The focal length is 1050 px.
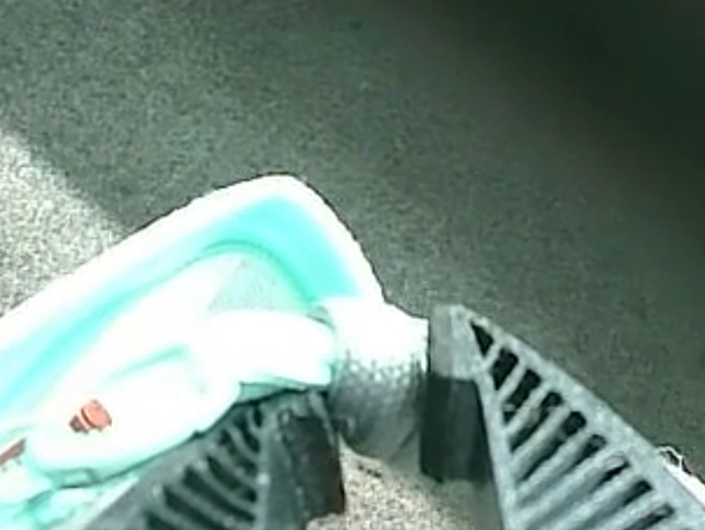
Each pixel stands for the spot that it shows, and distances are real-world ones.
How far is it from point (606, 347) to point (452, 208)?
2.35 inches

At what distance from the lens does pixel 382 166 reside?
30.5 cm

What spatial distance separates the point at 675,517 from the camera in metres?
0.093

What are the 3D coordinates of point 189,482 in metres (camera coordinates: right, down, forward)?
(-0.015, 0.021, 0.105)

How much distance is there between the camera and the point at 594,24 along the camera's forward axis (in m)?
0.324

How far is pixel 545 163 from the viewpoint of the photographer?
1.013ft

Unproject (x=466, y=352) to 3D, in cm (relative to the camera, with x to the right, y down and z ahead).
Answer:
(1.3, 1.0, 12.2)

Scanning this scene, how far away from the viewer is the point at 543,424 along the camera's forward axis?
0.367ft

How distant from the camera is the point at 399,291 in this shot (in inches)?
11.60

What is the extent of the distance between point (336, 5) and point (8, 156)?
0.102 m

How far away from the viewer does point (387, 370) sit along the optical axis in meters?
0.123

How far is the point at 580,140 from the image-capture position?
12.26 inches

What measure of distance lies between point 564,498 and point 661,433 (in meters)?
0.202

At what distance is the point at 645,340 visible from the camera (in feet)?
0.966

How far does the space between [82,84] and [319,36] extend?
68 millimetres

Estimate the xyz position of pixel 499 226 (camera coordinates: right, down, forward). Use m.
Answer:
(0.042, -0.011, 0.302)

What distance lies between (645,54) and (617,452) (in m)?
0.245

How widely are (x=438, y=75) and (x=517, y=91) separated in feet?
0.081
